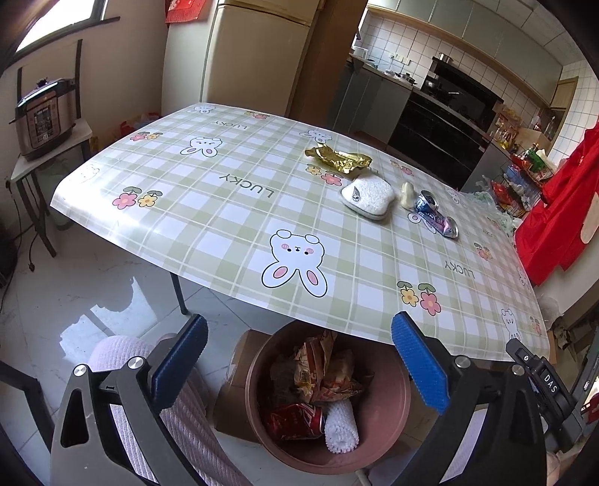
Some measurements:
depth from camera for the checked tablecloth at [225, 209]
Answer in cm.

The depth is 30.8 centimetres.

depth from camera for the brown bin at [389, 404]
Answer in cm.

The depth is 31.1 centimetres.

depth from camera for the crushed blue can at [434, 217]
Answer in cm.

The depth is 44.1 centimetres.

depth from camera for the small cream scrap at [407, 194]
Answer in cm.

The depth is 45.5 centimetres.

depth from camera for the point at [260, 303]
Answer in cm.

The depth is 23.6 centimetres.

